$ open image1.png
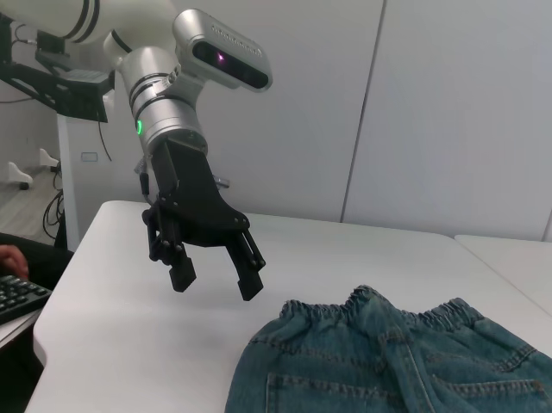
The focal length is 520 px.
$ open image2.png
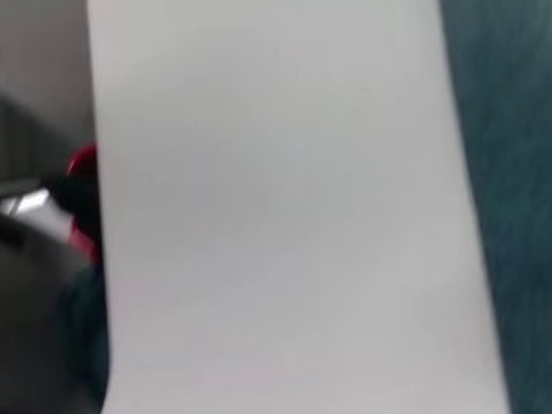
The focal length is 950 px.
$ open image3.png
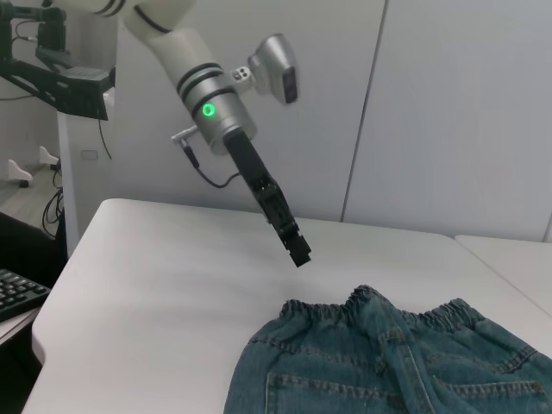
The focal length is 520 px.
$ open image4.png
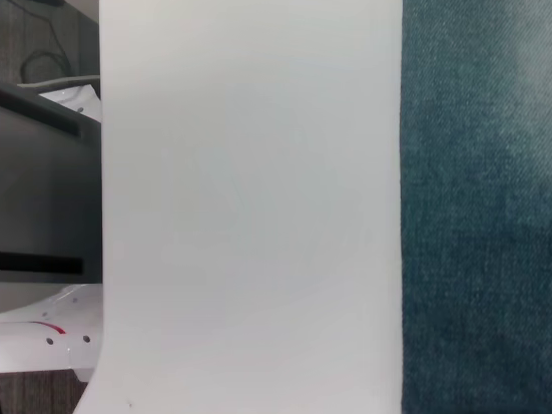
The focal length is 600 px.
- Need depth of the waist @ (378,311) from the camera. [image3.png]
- 20.2 inches
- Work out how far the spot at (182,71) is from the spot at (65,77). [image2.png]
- 23.4 inches
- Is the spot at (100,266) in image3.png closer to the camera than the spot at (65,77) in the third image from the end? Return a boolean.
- true
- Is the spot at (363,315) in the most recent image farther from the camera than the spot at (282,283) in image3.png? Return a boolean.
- false
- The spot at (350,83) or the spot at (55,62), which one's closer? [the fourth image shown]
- the spot at (350,83)
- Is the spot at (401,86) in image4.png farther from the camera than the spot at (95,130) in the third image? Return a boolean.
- false
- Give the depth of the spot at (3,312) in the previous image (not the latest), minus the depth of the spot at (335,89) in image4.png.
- 10.7 inches
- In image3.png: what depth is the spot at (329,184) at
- 34.8 inches
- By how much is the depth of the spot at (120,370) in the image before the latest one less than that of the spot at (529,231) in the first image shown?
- 20.6 inches
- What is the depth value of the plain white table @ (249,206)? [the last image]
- 9.3 inches
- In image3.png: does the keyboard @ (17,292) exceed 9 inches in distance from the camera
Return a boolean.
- true
